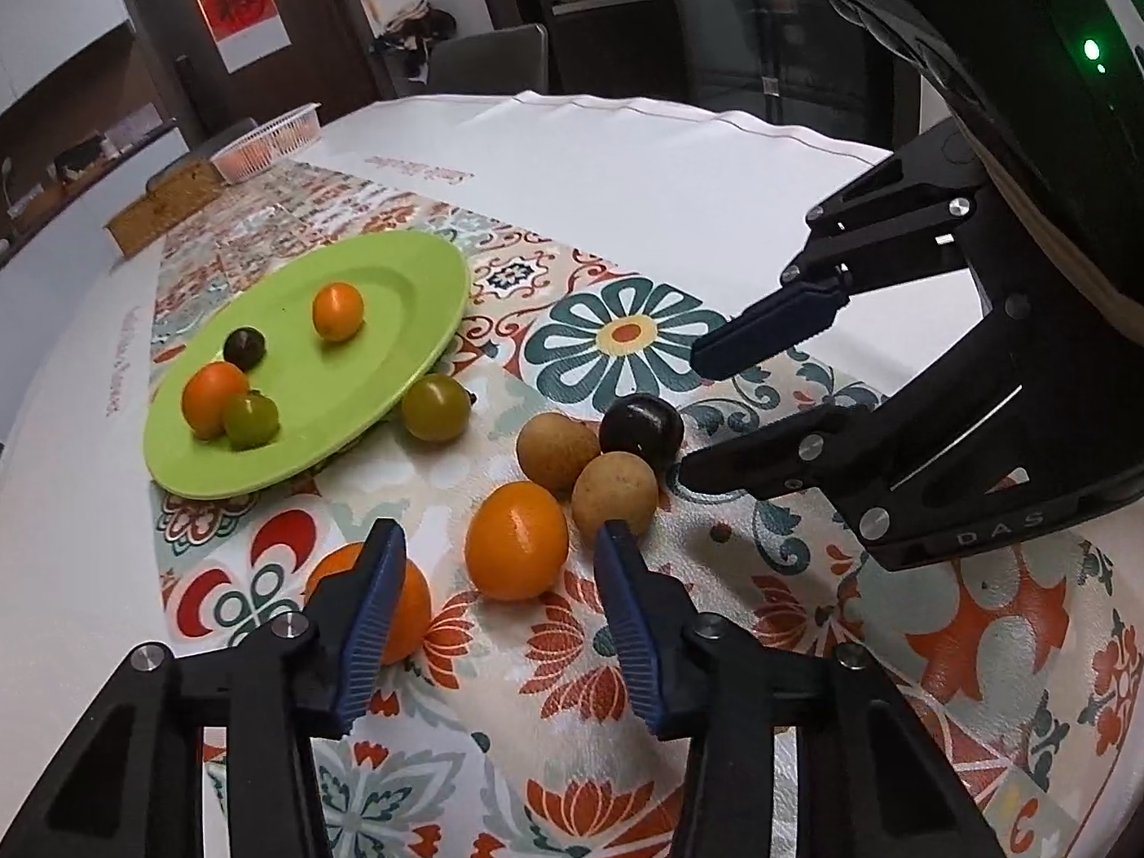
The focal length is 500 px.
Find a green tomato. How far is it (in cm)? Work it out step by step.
Pixel: (433, 407)
Endpoints: (414, 438), (458, 382)
Size in the image = √((458 − 414)² + (438 − 382)²) = 71 px
Actual size ≈ 2.8 cm
Depth = focal length × actual size / size in the image = 500 × 2.8 / 71 = 19.7 cm
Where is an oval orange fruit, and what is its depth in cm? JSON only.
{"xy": [517, 539], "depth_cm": 14.0}
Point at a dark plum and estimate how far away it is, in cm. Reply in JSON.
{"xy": [641, 425], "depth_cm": 16.0}
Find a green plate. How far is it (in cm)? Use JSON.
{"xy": [383, 372], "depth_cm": 23.5}
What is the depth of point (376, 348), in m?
0.261
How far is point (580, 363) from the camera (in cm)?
21.9
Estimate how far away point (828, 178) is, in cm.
28.8
